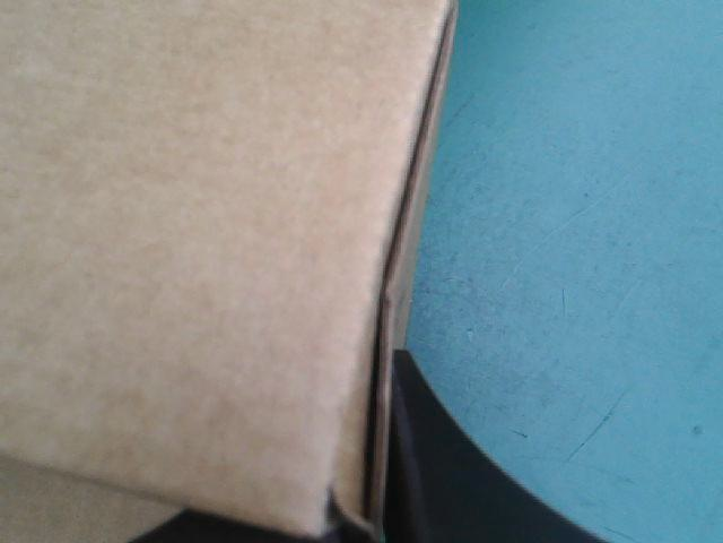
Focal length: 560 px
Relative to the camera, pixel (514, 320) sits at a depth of 26 cm.
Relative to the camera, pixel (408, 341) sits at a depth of 26 cm.
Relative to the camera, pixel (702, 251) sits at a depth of 27 cm.
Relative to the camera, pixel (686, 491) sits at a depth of 24 cm.
